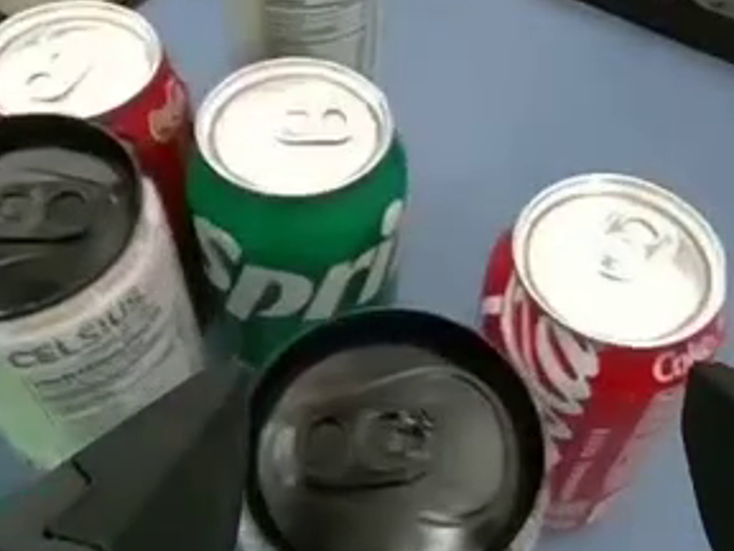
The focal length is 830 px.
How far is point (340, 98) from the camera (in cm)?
24.0
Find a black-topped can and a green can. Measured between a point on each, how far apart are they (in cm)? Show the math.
Black-topped can: pixel (26, 271), depth ≈ 16.1 cm
Green can: pixel (299, 169), depth ≈ 22.3 cm
Offset in the image plane ≈ 5.3 cm
Depth offset = 22.3 - 16.1 = 6.2 cm
Straight-line distance = √(offset in the image plane² + depth offset²) = √(5.3² + 6.2²) = 8.2 cm
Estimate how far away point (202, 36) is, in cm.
43.0
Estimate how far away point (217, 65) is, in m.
0.421
